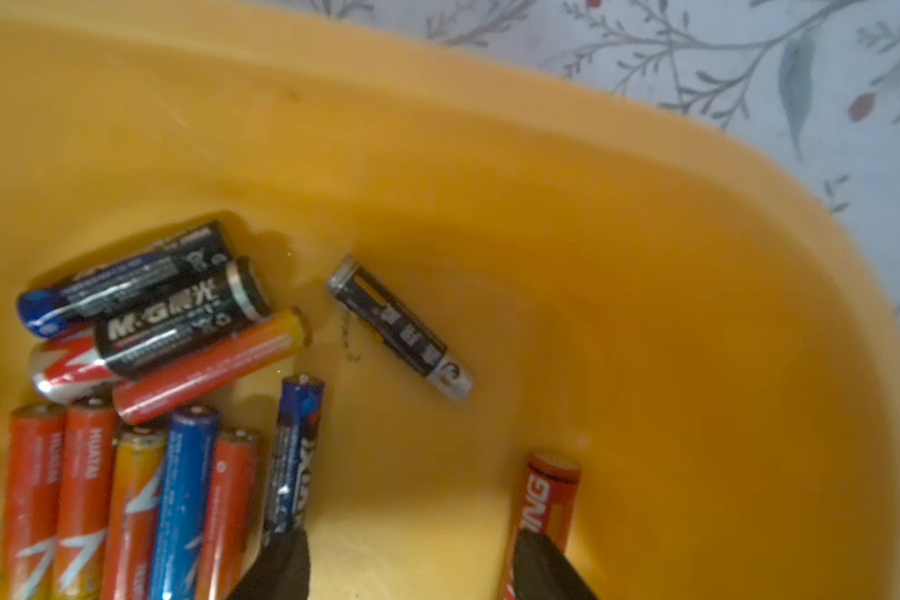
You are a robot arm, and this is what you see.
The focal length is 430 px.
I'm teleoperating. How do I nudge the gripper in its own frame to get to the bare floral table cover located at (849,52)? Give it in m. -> It's 0.132 metres right, 0.097 metres up and 0.087 metres forward in the gripper's frame.
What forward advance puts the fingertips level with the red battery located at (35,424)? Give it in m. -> Around 0.007 metres forward.
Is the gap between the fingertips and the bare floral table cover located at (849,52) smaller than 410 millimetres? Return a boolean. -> True
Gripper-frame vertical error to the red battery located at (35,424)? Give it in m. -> The up/down offset of the red battery located at (35,424) from the tool axis, in the gripper's frame, is 0.030 metres up.
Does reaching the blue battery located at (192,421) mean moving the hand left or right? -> Left, judging by the image.
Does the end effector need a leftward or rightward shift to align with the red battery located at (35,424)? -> Easy: left.
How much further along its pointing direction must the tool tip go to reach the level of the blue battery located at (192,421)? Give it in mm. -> 12 millimetres ahead.
